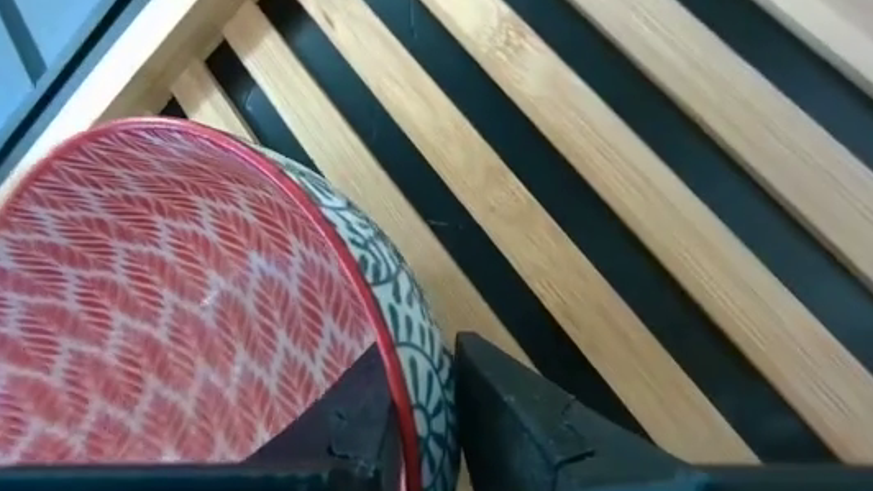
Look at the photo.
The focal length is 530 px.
> Is the red bowl located at (164, 304) less than 19 cm from the gripper's fingertips?
(A) No
(B) Yes
(B)
